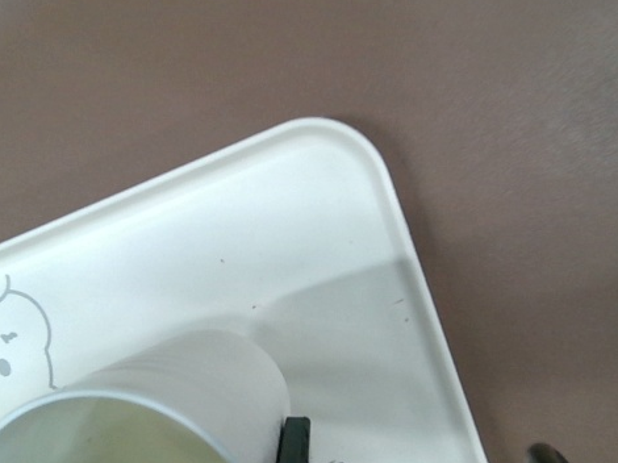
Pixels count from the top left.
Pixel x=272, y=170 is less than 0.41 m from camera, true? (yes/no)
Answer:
yes
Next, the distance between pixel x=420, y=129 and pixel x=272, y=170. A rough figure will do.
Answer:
It's about 0.06 m.
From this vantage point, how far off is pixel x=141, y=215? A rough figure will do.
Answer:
Pixel x=141, y=215 sits about 0.24 m away.
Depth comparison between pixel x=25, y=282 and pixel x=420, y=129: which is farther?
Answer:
Looks like pixel x=25, y=282.
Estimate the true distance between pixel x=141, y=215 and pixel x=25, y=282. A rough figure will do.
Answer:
Estimated: 0.08 m.
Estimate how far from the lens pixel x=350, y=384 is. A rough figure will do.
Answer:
Roughly 0.22 m.
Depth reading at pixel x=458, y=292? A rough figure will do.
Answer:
Depth: 0.21 m.
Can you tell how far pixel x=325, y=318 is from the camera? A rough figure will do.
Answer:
I'd estimate 0.22 m.
